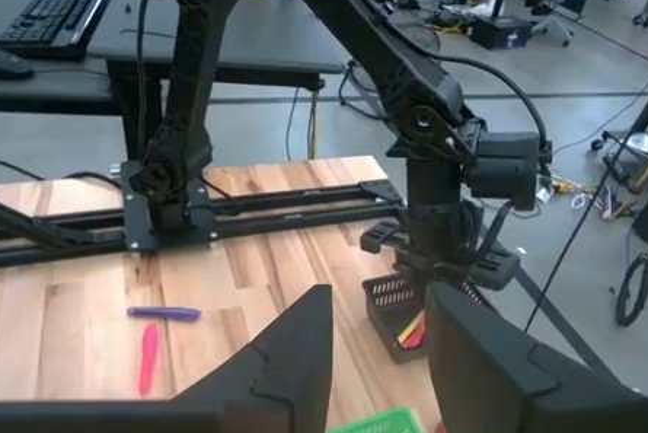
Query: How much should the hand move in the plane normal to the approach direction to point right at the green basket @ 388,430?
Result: right 42 mm and down 318 mm
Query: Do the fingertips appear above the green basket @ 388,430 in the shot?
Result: yes
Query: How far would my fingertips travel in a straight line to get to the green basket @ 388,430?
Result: 428 mm
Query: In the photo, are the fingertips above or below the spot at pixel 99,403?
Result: above
